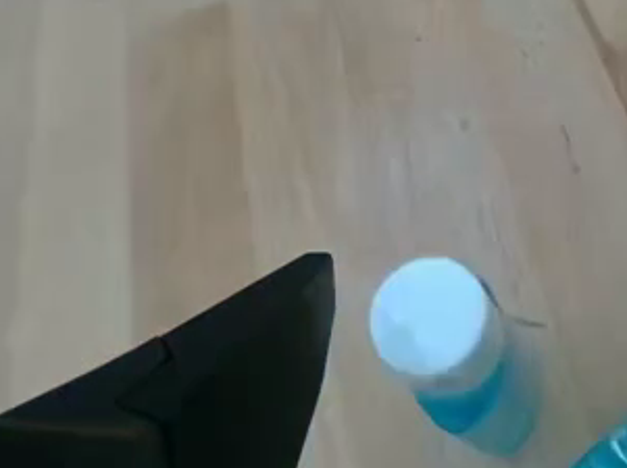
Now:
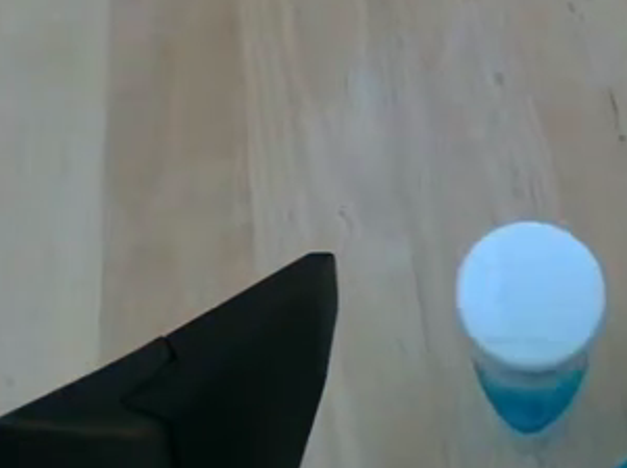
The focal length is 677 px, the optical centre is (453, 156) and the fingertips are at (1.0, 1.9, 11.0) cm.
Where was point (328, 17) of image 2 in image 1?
[312, 86]
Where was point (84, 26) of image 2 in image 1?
[108, 114]
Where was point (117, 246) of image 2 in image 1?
[145, 302]
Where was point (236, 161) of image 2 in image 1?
[241, 220]
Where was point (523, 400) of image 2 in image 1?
[449, 404]
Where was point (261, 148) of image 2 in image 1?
[261, 206]
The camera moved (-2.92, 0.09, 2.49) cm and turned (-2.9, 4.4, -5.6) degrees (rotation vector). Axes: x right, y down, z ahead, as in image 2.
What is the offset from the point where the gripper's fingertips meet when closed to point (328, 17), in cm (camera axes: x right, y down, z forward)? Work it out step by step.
Match in image 1: (312, 86)
Lens distortion: small
With the camera's turn undone = (312, 86) rotated by (2.9, -4.4, 5.6) degrees = (265, 33)
Shift in x = 265 - 328 = -63 px
Pixels from centre = 265 - 453 = -188 px
Depth = (focal length · move right - pixels from centre · move ahead) / shift = (677 · (-2.92) - (-188) · 2.49) / (-63) = (-1976.84 - (-468.12)) / (-63) = -1508.72 / (-63) = 23.9 cm
Right of the camera = (x - centre x) · depth / focal length = (328 - 453) · 23.9 / 677 = -4.4 cm
Down from the camera = (y - centre y) · depth / focal length = (17 - 156) · 23.9 / 677 = -4.9 cm
From the fingertips = (right, down, depth) - fingertips = (-4.4, -4.9, 23.9) - (1.0, 1.9, 11.0) = (-5.4, -6.8, 12.9) cm
Between the fingers? no
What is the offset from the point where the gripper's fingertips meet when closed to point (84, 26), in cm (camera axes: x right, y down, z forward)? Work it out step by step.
Match in image 1: (108, 114)
Lens distortion: small
With the camera's turn undone = (108, 114) rotated by (2.9, -4.4, 5.6) degrees = (45, 39)
Shift in x = 45 - 84 = -39 px
Pixels from centre = 45 - 453 = -408 px
Depth = (focal length · move right - pixels from centre · move ahead) / shift = (677 · (-2.92) - (-408) · 2.49) / (-39) = (-1976.84 - (-1015.92)) / (-39) = -960.92 / (-39) = 24.6 cm
Right of the camera ≈ -13.6 cm
Down from the camera ≈ -4.8 cm
From the fingertips = (right, down, depth) - fingertips = (-13.6, -4.8, 24.6) - (1.0, 1.9, 11.0) = (-14.6, -6.7, 13.6) cm
Between the fingers? no
